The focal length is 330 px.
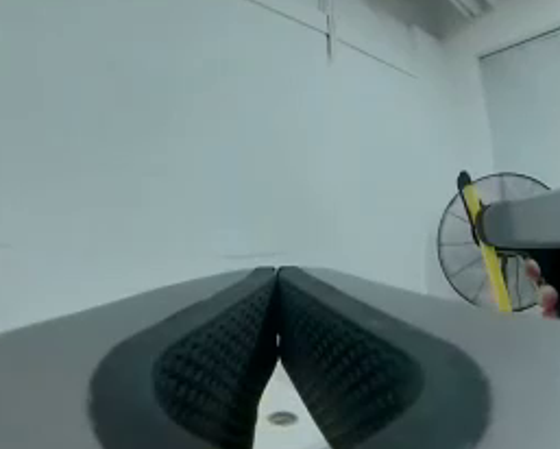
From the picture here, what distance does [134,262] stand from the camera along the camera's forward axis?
0.999 m

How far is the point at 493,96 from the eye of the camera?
2.098m

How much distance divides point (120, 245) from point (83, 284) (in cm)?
15.8

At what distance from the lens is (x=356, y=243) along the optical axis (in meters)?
1.580

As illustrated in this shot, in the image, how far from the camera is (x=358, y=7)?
1.743 meters

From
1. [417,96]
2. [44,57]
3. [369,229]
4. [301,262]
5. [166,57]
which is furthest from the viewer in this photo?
[417,96]

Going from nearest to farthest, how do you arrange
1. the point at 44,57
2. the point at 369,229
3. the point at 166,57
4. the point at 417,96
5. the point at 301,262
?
the point at 44,57 < the point at 166,57 < the point at 301,262 < the point at 369,229 < the point at 417,96

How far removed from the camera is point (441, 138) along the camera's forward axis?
86.45 inches

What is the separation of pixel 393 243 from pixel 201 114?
119.6 centimetres

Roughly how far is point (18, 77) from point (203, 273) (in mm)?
862

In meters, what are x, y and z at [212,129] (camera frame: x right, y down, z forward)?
(-0.251, -0.340, 1.158)

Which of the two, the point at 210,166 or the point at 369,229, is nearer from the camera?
the point at 210,166

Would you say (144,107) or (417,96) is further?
(417,96)

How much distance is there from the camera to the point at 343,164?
1.563 m

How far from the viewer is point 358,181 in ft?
5.298

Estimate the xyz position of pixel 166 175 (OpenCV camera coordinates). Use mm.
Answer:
(-377, -150, 1060)

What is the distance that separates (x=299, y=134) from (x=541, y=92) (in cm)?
185.4

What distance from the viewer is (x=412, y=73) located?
2054mm

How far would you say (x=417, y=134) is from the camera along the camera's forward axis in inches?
78.53

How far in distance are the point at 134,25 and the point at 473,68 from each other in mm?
2470

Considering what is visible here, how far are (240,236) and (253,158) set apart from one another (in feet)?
1.003

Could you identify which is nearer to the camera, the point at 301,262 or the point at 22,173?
the point at 22,173

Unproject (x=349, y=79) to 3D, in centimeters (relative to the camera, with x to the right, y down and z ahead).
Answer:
(38.9, -76.5, 163.3)
